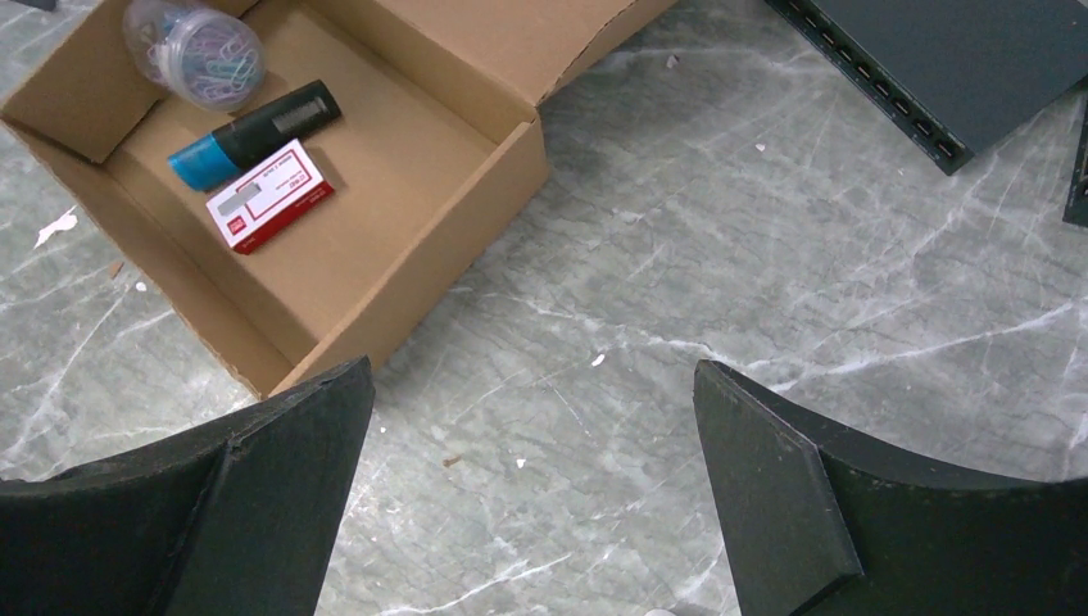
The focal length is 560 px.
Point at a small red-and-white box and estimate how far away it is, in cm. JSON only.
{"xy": [285, 186], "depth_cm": 33.1}
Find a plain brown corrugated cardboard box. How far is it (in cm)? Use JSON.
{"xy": [440, 69], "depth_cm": 31.4}
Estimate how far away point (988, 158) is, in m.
0.301
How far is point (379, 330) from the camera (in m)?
0.284
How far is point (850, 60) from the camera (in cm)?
31.4
